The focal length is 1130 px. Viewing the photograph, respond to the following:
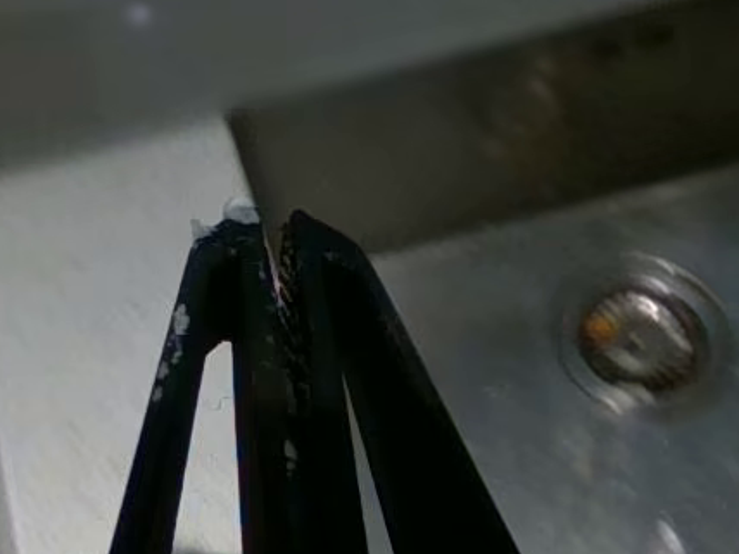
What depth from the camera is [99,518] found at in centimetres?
49.1

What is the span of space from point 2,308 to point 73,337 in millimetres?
40

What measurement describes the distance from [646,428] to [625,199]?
0.16m

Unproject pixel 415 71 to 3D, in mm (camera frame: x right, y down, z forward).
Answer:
(21, -115, 648)

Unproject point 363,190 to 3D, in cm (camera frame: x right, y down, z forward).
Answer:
(-0.9, -5.2, 70.6)

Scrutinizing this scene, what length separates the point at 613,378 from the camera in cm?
78.9

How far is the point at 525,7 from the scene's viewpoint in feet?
2.16

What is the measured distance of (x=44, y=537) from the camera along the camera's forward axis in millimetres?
482

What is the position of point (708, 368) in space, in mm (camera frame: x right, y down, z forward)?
(218, 63, 792)

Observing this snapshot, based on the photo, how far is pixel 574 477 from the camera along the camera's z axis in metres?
0.75

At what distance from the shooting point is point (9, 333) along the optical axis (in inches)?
20.89

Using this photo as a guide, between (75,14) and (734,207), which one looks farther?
(734,207)

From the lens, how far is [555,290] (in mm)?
814

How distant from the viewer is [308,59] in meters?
0.64

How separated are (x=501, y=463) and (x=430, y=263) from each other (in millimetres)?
141

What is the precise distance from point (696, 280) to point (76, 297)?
0.46 m

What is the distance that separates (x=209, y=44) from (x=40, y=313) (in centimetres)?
19.4

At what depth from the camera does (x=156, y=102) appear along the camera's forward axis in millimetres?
614

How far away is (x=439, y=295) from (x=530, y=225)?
0.08 m
